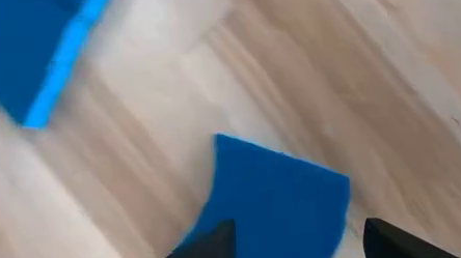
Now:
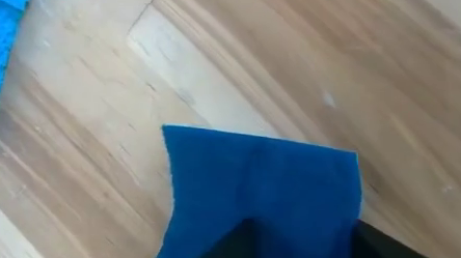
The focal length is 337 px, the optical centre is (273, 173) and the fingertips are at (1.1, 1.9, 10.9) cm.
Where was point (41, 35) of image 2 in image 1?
[107, 45]
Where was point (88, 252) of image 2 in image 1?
[133, 223]
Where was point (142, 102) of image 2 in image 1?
[186, 110]
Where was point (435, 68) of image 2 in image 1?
[401, 120]
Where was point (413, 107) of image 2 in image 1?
[384, 144]
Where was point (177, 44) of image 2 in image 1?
[218, 70]
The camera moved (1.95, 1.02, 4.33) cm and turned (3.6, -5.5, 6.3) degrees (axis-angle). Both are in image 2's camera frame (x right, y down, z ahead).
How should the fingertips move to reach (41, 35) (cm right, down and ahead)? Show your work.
Same point in image 1: (107, 45)
Lens distortion: small
With the camera's turn undone = (107, 45) rotated by (-3.6, 5.5, -6.3) degrees = (137, 89)
Disparity in x = 137 - 41 = 96 px
Pixels from centre = 137 - 273 = -136 px
Depth = (focal length * move right - pixels from centre * move ahead) / disparity = (337 * 1.95 - (-136) * 4.33) / 96 = (657.15 - (-588.88)) / 96 = 1246.03 / 96 = 13.0 cm
Right of the camera ≈ -9.1 cm
Down from the camera ≈ -5.4 cm
Offset = (right, down, depth) - fingertips = (-9.1, -5.4, 13.0) - (1.1, 1.9, 10.9) = (-10.2, -7.3, 2.1) cm
If I closed now, would that point be between the fingertips? no
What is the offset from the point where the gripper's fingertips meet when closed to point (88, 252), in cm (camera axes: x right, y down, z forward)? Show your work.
Same point in image 1: (133, 223)
Lens distortion: small
With the camera's turn undone = (133, 223) rotated by (-3.6, 5.5, -6.3) degrees = (175, 256)
Disparity in x = 175 - 88 = 87 px
Pixels from centre = 175 - 273 = -98 px
Depth = (focal length * move right - pixels from centre * move ahead) / disparity = (337 * 1.95 - (-98) * 4.33) / 87 = (657.15 - (-424.34)) / 87 = 1081.49 / 87 = 12.4 cm
Right of the camera = (x - centre x) * depth / focal length = (88 - 273) * 12.4 / 337 = -6.8 cm
Down from the camera = (y - centre y) * depth / focal length = (252 - 173) * 12.4 / 337 = 2.9 cm
Offset = (right, down, depth) - fingertips = (-6.8, 2.9, 12.4) - (1.1, 1.9, 10.9) = (-7.9, 1.0, 1.5) cm
If I closed now, would that point be between the fingertips? no
